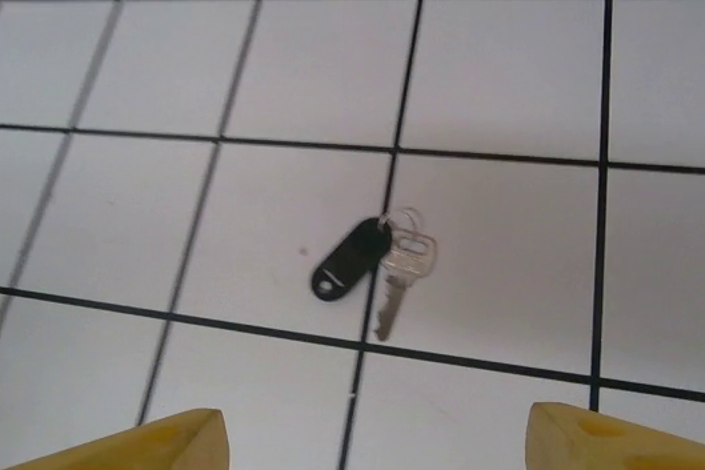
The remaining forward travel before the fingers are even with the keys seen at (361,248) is 6 inches.
